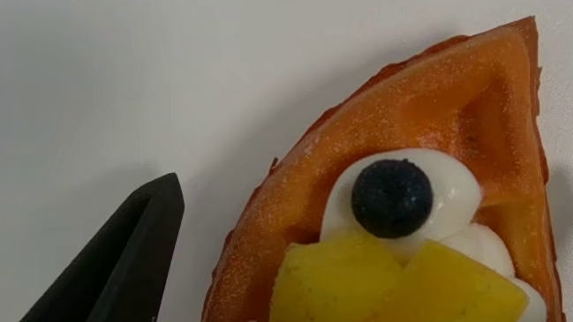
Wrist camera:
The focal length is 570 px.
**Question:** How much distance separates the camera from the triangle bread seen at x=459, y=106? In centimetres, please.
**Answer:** Roughly 10.6 centimeters.

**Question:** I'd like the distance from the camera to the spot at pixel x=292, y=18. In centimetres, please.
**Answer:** Roughly 14.1 centimeters.

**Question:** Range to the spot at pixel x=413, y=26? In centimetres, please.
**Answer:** Roughly 13.7 centimeters.

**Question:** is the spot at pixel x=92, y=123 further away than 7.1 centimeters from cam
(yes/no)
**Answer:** Yes.

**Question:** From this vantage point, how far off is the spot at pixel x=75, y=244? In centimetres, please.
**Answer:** Roughly 15.0 centimeters.

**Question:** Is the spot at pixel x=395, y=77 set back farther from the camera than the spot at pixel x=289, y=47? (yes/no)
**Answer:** No.

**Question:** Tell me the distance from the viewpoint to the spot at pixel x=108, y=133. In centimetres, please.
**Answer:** Roughly 14.8 centimeters.

